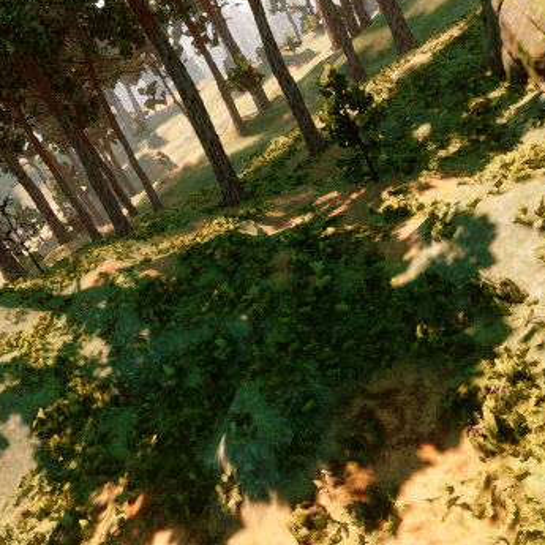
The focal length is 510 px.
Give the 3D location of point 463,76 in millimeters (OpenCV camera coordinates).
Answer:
(5911, -6136, 16170)

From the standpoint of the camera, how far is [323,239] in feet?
41.4

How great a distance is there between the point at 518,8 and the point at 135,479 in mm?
14011

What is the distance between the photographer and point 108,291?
584 inches

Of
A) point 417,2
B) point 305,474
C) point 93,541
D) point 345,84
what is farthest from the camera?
point 417,2

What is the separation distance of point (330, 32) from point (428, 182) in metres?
51.3

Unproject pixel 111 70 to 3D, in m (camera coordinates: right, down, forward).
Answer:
(-18.77, -23.39, 57.01)

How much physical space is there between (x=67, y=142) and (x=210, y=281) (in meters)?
54.7

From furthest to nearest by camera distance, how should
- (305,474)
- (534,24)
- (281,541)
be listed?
1. (534,24)
2. (305,474)
3. (281,541)

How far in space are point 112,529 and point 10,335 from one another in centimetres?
813

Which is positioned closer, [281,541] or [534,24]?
[281,541]

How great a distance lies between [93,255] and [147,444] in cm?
802

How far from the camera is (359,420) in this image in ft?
27.9

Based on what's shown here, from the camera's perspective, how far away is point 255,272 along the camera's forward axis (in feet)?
41.8

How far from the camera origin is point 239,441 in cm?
861

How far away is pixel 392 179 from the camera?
14724 millimetres

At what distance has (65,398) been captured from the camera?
13.0 meters

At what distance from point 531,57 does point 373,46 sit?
31517mm

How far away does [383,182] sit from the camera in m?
14.9

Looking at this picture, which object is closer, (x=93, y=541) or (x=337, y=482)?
(x=337, y=482)

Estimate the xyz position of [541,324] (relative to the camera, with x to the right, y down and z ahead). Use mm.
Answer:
(3904, 758, 7704)

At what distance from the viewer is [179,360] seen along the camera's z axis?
12.5 m

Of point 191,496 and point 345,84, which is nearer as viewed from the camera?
point 191,496
